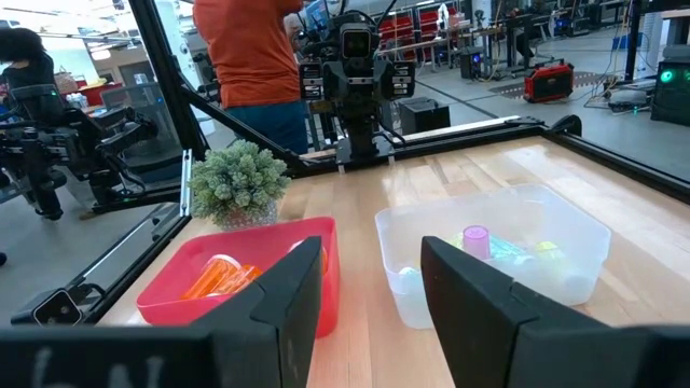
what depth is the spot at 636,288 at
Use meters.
0.299 meters

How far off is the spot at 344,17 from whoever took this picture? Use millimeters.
570 millimeters

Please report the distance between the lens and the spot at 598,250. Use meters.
0.277 meters

